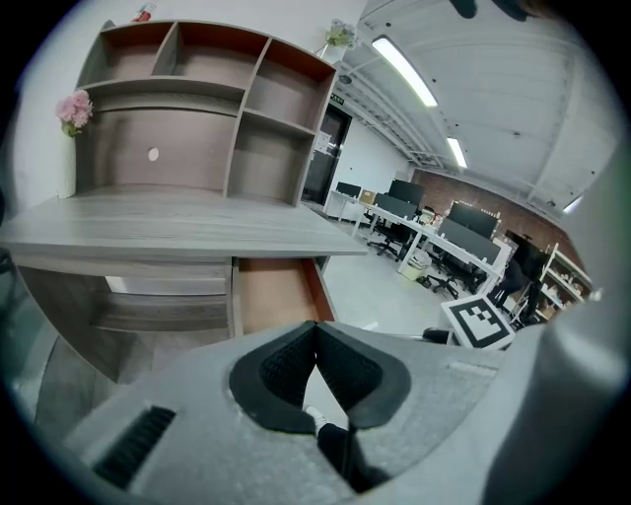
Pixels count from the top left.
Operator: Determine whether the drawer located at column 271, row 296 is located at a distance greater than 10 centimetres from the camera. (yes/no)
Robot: Yes
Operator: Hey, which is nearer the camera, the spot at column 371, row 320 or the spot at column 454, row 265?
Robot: The spot at column 371, row 320 is nearer.
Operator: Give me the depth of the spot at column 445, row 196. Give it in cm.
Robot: The depth is 369.6 centimetres.
